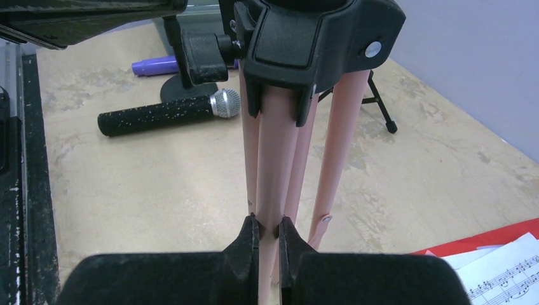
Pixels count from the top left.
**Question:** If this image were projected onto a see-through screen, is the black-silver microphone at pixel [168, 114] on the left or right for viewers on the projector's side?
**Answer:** left

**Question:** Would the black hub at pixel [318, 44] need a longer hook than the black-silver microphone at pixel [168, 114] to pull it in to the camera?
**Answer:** no

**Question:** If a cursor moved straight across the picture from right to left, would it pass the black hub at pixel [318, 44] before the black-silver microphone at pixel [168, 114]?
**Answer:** yes

